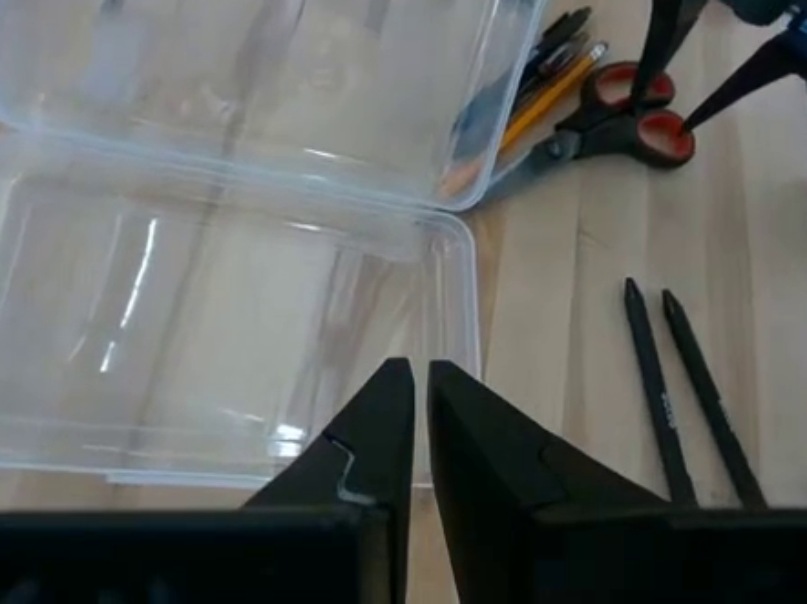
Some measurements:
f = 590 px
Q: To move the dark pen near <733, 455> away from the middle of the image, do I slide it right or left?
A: right
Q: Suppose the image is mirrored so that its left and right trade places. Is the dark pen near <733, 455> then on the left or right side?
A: left
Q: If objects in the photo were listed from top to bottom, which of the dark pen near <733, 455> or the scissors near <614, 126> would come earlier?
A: the scissors
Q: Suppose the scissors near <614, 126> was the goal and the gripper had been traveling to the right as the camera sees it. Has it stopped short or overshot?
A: stopped short
